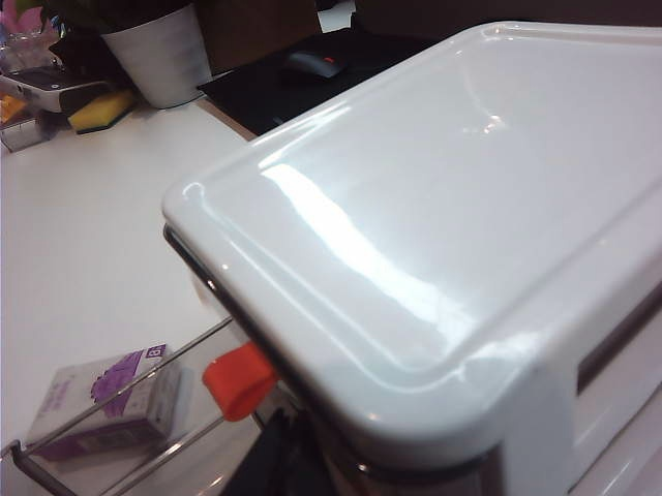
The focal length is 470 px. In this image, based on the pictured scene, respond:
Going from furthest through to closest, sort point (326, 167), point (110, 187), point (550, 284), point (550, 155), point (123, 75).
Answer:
1. point (123, 75)
2. point (110, 187)
3. point (326, 167)
4. point (550, 155)
5. point (550, 284)

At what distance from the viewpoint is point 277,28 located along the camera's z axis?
0.86 meters

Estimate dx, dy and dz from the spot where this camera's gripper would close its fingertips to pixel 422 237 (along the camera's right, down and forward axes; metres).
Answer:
(0.028, -0.039, 0.008)

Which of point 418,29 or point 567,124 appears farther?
point 418,29

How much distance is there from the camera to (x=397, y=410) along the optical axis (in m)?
0.07

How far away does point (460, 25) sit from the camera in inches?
23.12

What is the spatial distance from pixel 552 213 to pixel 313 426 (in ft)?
0.21

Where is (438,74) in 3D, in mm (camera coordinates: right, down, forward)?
(38, -64, 177)

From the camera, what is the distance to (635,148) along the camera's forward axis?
0.11m

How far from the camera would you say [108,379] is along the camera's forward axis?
0.917 feet

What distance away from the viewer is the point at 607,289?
0.264 feet

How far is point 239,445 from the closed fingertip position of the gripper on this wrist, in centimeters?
18.3

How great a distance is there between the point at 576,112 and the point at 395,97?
63 millimetres

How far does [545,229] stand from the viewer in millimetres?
96

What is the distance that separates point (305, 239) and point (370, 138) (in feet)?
0.17

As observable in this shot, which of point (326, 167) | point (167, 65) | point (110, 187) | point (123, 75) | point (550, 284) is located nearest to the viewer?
point (550, 284)

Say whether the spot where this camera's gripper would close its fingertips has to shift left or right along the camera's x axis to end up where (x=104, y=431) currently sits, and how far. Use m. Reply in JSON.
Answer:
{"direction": "left", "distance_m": 0.118}

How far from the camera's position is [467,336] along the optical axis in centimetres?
8.0

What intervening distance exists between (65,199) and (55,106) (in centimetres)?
33.6

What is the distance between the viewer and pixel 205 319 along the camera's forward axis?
0.35m

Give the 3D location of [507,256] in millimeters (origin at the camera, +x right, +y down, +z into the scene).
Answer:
(34, 2, 93)

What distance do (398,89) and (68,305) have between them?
363 millimetres

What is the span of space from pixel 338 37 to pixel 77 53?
49.2 centimetres

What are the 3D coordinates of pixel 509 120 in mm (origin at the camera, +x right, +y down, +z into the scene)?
(50, -36, 136)

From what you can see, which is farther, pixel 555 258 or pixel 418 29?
pixel 418 29

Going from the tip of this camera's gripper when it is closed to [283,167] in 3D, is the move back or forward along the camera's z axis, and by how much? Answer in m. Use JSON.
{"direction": "forward", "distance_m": 0.054}
